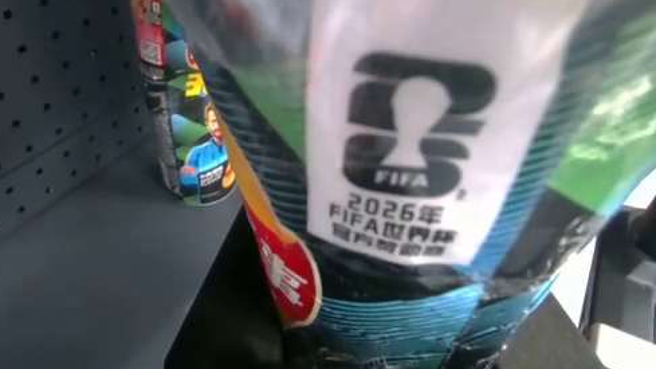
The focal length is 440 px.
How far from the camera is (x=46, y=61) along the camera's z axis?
0.29m

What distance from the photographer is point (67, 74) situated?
1.018ft

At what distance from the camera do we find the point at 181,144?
31.0 centimetres

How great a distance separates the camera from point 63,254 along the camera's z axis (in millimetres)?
331

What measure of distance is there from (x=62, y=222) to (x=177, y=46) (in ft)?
0.62

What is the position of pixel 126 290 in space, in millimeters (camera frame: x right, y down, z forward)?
(-147, 78, 326)

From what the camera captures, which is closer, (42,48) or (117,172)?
(42,48)

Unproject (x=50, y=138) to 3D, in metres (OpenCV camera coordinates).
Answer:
(-0.201, -0.033, 0.320)

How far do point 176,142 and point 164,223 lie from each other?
0.09m

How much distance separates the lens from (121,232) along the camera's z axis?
0.35 metres

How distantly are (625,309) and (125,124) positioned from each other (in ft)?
1.75

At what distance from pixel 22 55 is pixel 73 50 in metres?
0.04

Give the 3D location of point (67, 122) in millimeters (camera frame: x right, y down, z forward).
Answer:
(-193, -46, 328)

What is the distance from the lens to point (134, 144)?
0.42 metres

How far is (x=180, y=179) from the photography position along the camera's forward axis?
0.34 m

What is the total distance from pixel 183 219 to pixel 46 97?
0.14 metres

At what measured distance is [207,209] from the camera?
1.283 feet

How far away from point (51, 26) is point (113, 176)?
0.467ft

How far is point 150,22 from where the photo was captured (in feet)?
0.79
